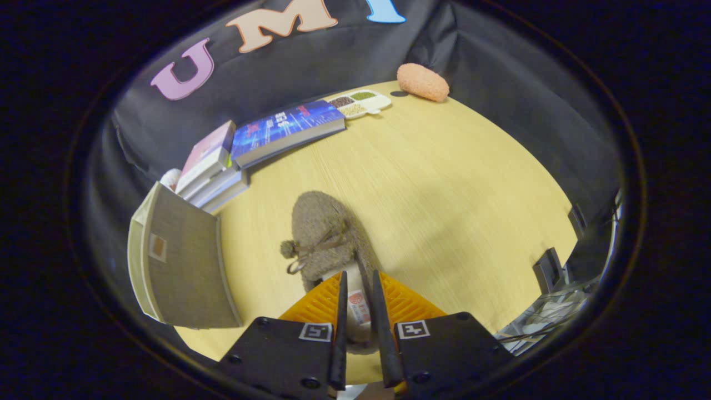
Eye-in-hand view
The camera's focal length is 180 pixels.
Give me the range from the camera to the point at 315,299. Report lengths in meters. The point at 315,299 sits about 0.099 m away.
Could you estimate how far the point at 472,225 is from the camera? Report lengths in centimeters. It's about 24.2 cm away.
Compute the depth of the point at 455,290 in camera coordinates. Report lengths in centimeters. 20.1 cm or so.
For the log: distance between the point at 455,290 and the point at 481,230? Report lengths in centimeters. ~11.2 cm
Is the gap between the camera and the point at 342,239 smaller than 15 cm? no
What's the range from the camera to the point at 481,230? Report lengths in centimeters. 23.6 cm.
